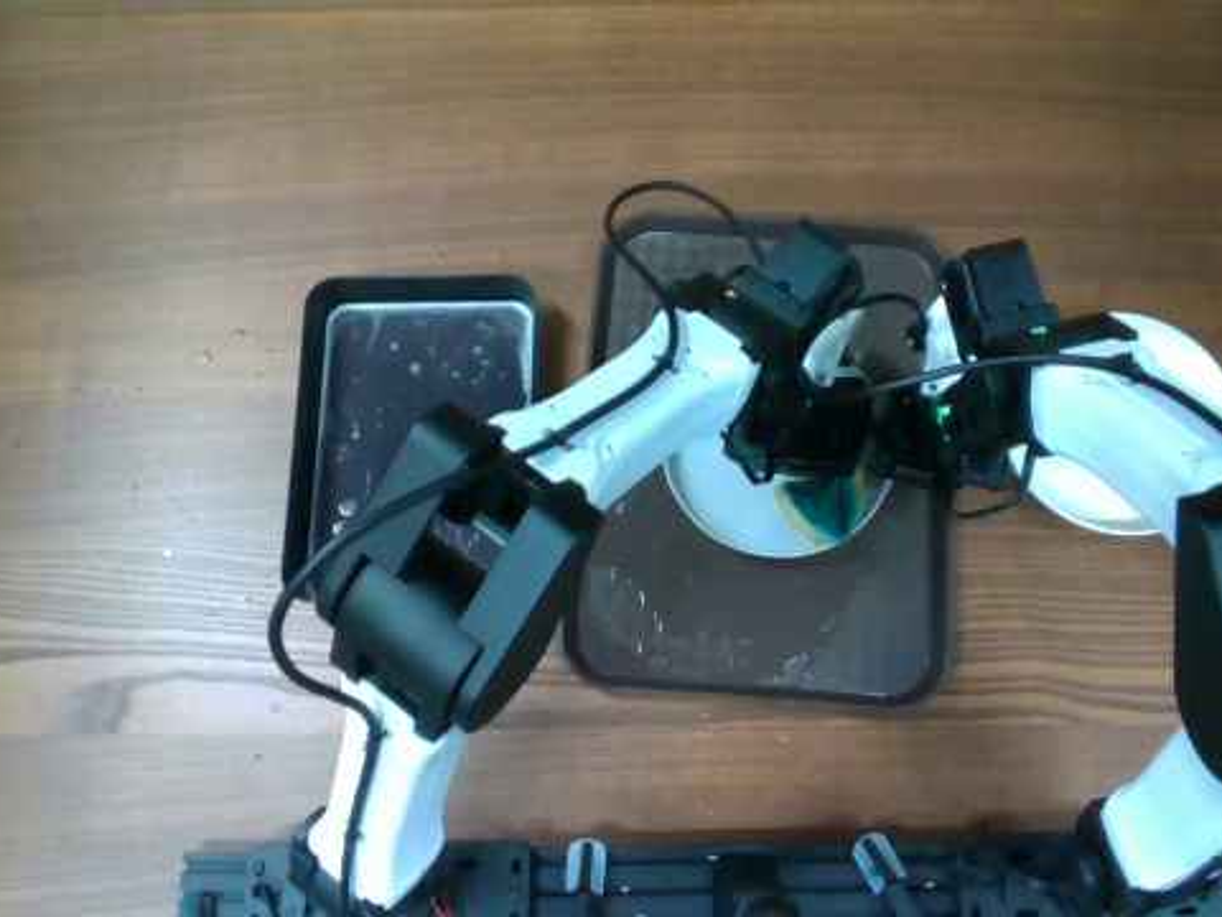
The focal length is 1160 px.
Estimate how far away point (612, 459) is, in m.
0.53
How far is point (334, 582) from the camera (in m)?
0.52
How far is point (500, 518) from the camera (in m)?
0.53
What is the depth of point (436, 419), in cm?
50.5
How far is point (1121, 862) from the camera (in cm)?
67.3
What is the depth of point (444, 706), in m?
0.51
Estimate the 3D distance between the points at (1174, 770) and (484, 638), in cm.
35.6
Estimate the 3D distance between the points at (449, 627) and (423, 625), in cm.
1.1
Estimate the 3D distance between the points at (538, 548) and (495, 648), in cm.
4.8
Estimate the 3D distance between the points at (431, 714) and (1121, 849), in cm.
41.0
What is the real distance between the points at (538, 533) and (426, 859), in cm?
29.8
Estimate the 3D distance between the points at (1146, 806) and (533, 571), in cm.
37.8
